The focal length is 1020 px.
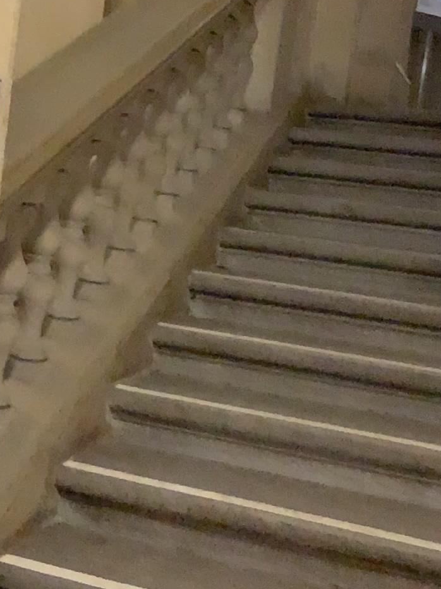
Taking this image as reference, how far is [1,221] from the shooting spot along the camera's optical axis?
257cm

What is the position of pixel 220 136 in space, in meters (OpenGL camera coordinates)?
(0.00, 0.65, -4.15)

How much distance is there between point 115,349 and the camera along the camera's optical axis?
3092mm

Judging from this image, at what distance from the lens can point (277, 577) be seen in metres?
2.49

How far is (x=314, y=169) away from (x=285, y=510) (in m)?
2.21

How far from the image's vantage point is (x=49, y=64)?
2918 mm

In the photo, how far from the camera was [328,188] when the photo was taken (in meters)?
4.30

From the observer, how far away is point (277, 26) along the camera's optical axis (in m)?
4.86

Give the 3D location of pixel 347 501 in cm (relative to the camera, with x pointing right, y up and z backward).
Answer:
(33, -53, -268)

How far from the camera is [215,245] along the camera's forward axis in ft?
12.8

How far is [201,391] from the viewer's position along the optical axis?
3.09 metres

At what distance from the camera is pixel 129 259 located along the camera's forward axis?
3393 millimetres

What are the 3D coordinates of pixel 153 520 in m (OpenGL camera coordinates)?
(-0.17, -0.58, -2.67)
